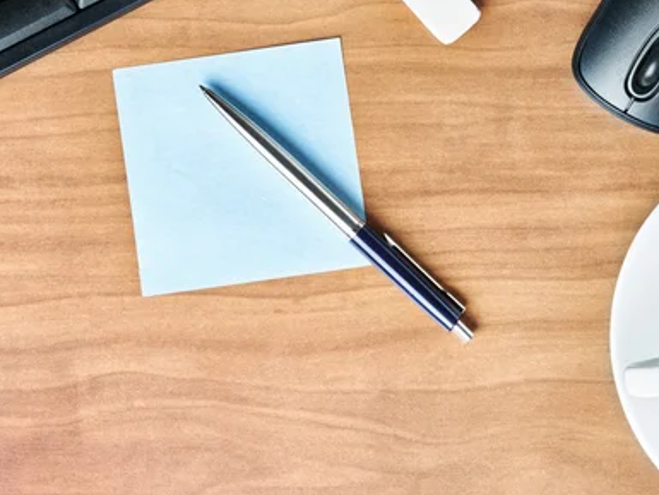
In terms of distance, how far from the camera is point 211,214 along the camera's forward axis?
22.9 inches

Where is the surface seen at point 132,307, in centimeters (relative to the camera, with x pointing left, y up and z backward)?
(12, -4, -58)

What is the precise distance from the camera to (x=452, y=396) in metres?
0.58

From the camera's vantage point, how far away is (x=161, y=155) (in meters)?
0.58

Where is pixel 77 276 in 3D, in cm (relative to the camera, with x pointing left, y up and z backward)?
(15, -2, -58)

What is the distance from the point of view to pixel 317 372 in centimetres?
58

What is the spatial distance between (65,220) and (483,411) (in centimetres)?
27

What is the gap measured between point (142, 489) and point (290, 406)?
10 centimetres

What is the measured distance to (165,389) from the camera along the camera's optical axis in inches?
23.0

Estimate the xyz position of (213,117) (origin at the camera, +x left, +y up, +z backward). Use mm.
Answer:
(69, 77, -579)

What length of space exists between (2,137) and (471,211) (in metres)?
0.28

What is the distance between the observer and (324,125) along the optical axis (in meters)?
0.58

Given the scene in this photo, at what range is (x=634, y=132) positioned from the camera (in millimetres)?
568

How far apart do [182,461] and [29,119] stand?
22 cm

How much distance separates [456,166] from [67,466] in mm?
291

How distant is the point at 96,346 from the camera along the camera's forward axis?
584 millimetres

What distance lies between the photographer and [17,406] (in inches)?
23.1
